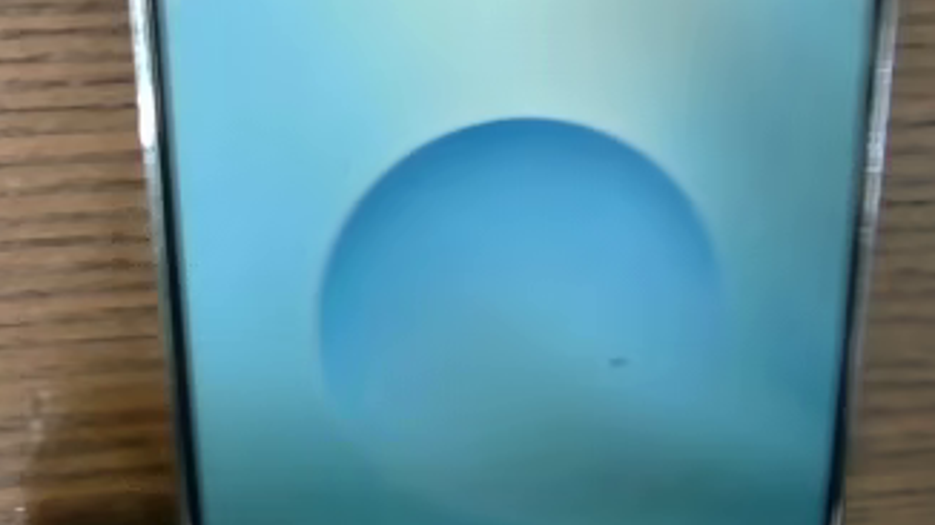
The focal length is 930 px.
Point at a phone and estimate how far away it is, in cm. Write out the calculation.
Pixel: (514, 47)
Endpoints: (164, 299), (858, 299)
Size in the image = 858 - 164 = 694 px
True size ≈ 7.1 cm
Depth = focal length · true size / size in the image = 930 · 7.1 / 694 = 9.5 cm
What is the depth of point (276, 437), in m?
0.094
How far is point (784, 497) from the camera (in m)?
0.103
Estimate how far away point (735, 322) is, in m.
0.096
